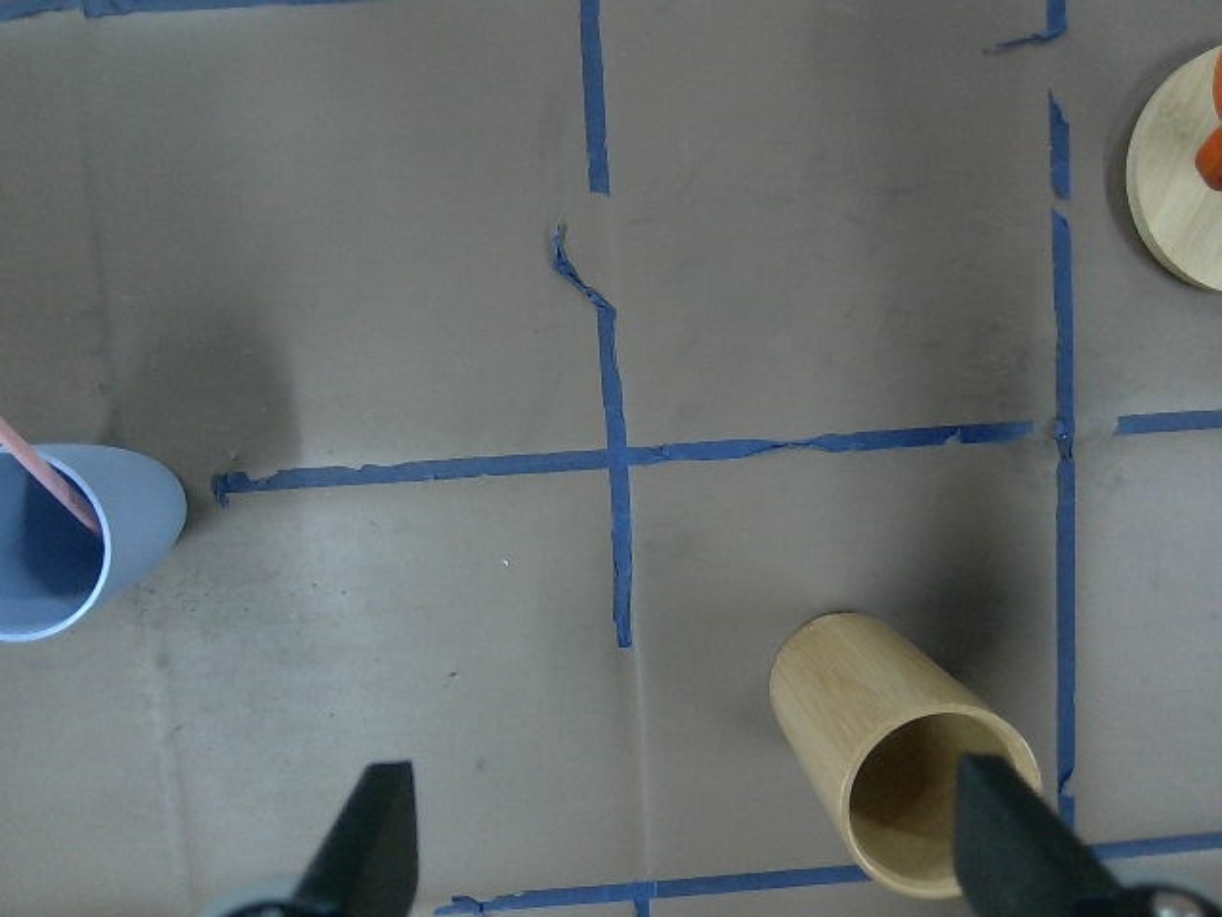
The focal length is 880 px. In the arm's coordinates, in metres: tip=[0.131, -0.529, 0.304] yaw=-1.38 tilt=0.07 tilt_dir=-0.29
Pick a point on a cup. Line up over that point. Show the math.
Cup: pixel (65, 545)
Where the gripper would land: (623, 550)
Error right in the image ≈ -0.271 m
Error up in the image ≈ 0.012 m
Image right, in the arm's axes = (cos(yaw), sin(yaw)) = (cos(-1.38), sin(-1.38)) = (0.190, -0.982)
Image up, in the arm's axes = (-sin(yaw), cos(yaw)) = (0.982, 0.190)
Move = error right * image right + error up * image up = -0.271 * (0.190, -0.982) + 0.012 * (0.982, 0.190) = (-0.040, 0.268) m
Goal = tip + move = (0.131, -0.529) + (-0.040, 0.268) = (0.091, -0.261) m
Distance to move = sqrt((-0.040)^2 + 0.268^2) = 0.271 m
Lined up before the move (within 0.02 m)? 0.271 >= 0.02, so no
